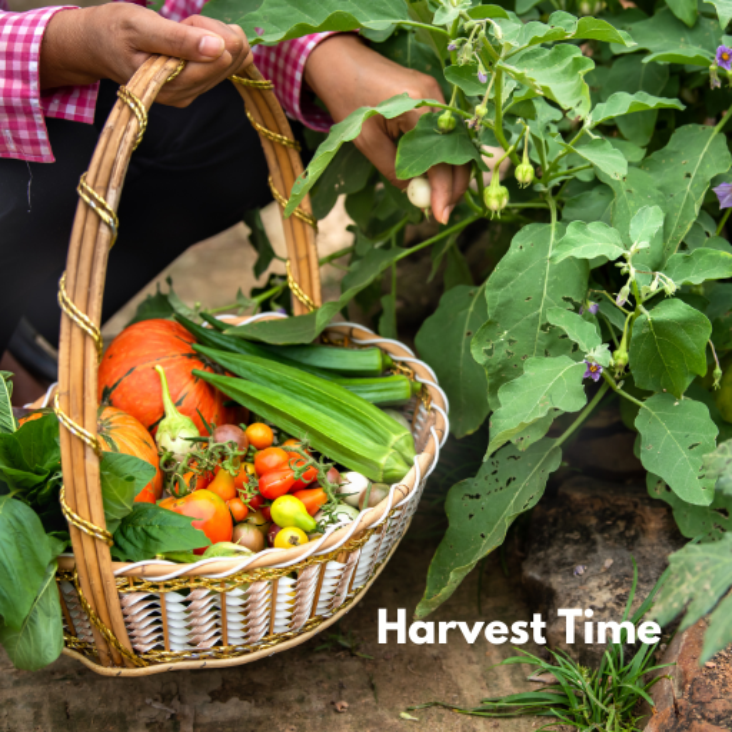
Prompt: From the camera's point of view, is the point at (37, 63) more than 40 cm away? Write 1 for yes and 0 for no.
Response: 1

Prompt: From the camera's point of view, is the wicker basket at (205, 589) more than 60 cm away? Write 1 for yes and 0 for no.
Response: 1

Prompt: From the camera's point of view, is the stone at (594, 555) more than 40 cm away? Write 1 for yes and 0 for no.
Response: 1

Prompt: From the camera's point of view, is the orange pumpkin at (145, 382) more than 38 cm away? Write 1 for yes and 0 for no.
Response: 1

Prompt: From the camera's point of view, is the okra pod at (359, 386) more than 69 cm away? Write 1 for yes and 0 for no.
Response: 1

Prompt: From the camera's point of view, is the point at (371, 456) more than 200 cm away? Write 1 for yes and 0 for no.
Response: 0

